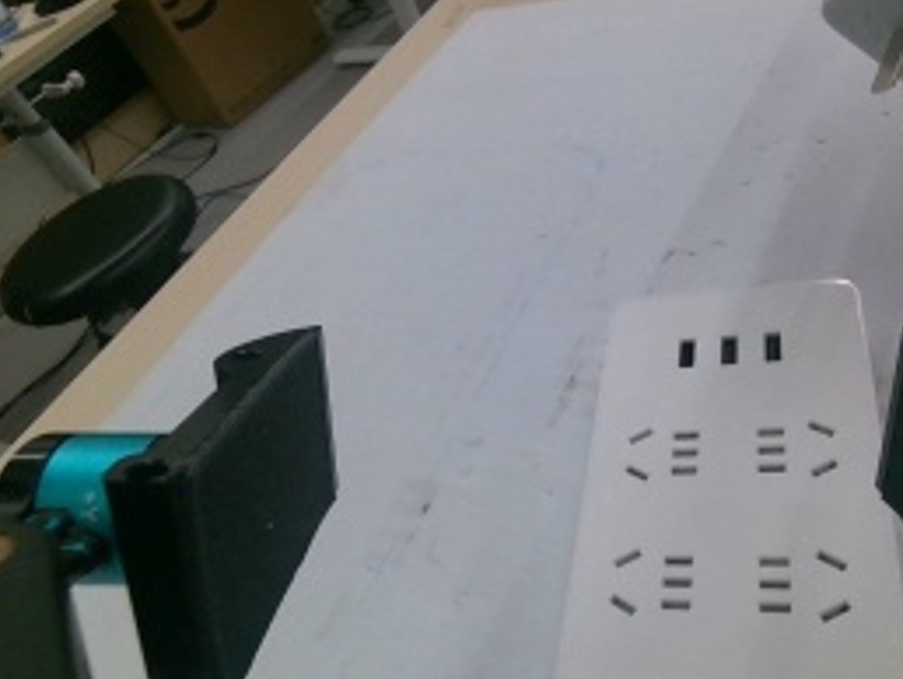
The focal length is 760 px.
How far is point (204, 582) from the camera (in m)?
0.071
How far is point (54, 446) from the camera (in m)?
0.080
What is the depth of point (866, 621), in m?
0.183
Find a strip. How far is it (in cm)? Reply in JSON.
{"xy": [743, 537], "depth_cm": 20.7}
